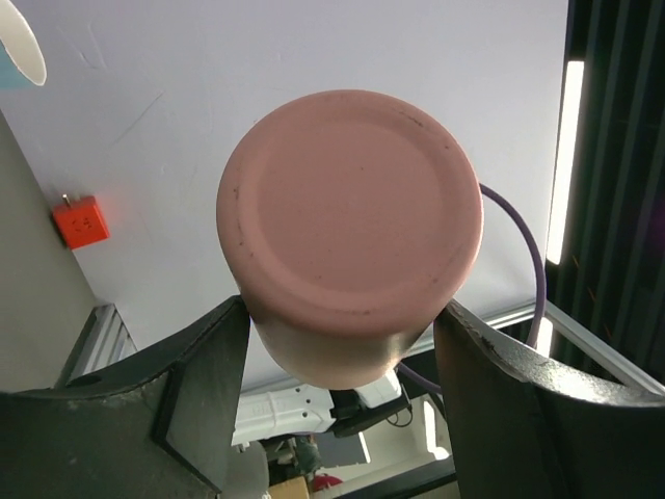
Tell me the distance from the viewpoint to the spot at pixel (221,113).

Roughly 64 centimetres from the viewpoint.

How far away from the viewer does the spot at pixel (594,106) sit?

199 centimetres.

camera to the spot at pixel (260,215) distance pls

Maybe 9 centimetres.

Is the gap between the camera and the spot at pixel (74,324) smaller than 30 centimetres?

Nope.

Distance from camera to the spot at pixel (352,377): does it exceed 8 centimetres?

Yep.

